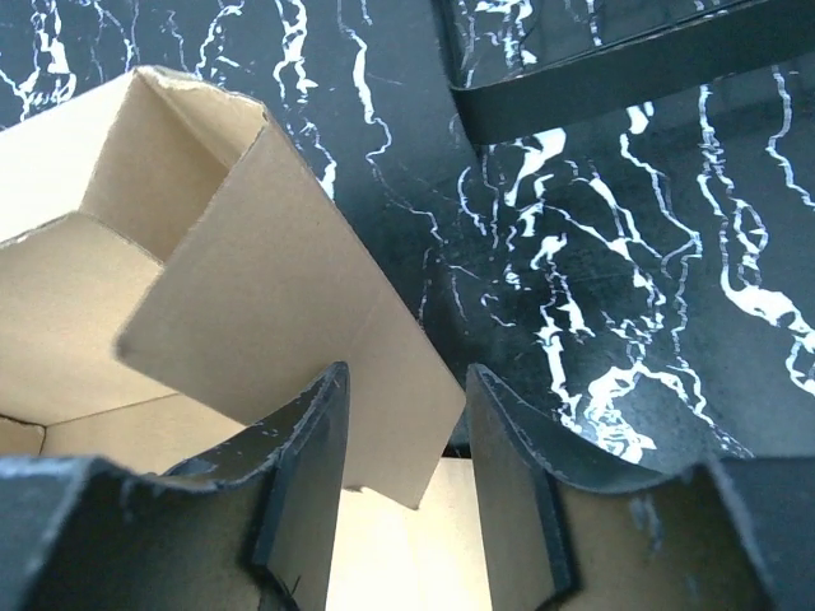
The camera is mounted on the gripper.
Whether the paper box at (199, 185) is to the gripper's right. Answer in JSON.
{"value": false}
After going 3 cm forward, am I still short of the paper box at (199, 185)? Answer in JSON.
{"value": true}
